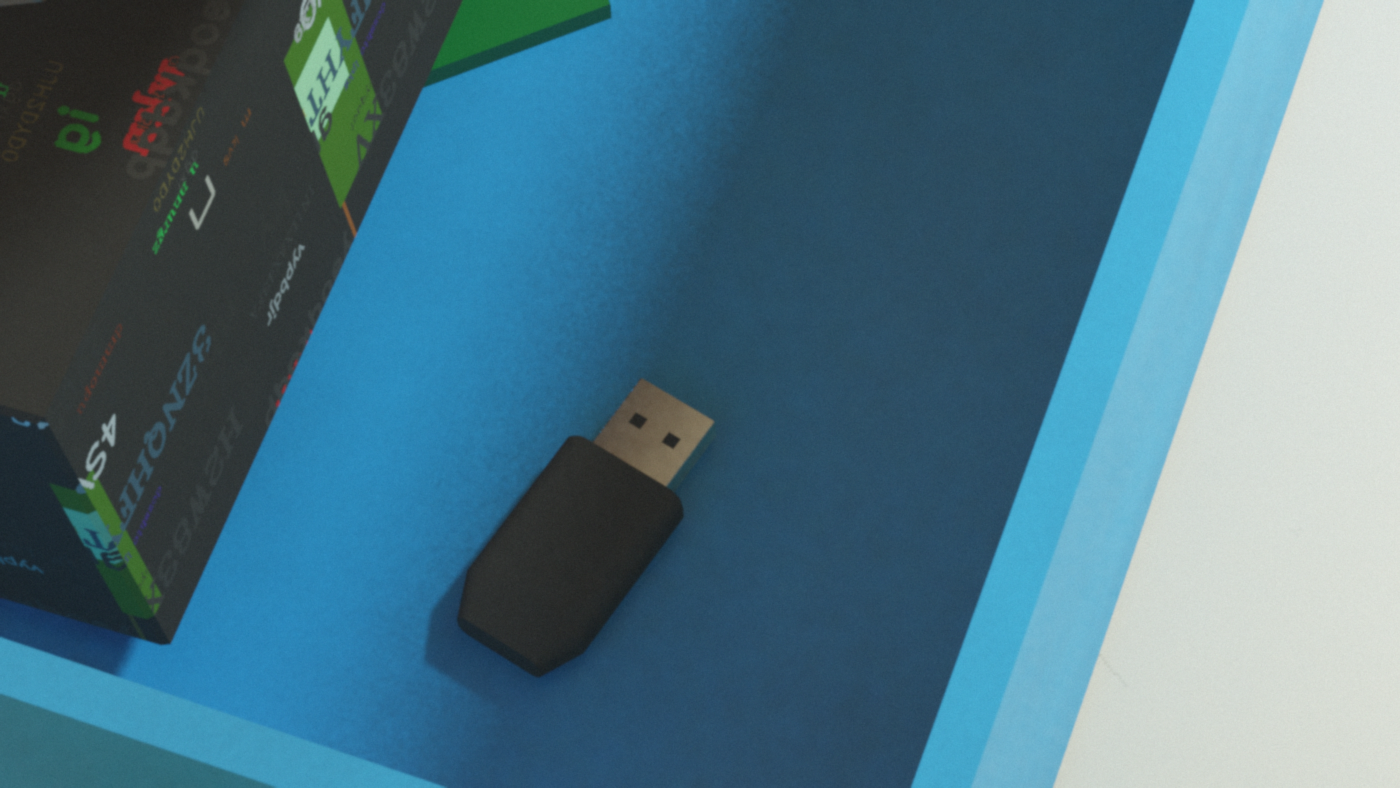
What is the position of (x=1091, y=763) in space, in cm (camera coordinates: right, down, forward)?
(5.0, 4.8, 52.0)

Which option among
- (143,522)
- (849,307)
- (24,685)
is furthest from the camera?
(849,307)

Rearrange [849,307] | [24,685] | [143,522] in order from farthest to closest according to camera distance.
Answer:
[849,307]
[143,522]
[24,685]

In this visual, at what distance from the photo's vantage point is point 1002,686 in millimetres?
394

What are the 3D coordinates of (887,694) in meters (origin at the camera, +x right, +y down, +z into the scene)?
(0.024, 0.039, 0.520)

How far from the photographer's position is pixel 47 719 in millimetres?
398

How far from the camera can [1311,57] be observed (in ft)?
1.857

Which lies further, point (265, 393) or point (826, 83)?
point (826, 83)

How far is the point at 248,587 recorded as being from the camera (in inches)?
20.82

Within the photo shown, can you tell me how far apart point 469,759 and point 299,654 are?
0.027 metres

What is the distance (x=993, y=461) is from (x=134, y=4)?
13.0 centimetres

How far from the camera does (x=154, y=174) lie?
47.5 centimetres

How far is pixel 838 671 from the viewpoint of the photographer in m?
0.522

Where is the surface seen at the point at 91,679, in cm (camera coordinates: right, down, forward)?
(-6.0, 2.8, 39.7)

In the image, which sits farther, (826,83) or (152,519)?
(826,83)

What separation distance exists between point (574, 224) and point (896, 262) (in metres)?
0.044

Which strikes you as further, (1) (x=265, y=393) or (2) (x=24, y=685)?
(1) (x=265, y=393)

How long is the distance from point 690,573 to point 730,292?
42mm

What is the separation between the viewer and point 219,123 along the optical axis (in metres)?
0.487

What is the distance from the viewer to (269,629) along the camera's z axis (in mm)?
526

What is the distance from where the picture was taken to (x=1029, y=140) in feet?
1.825

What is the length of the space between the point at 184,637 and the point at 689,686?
66mm

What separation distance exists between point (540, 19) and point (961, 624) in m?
0.107
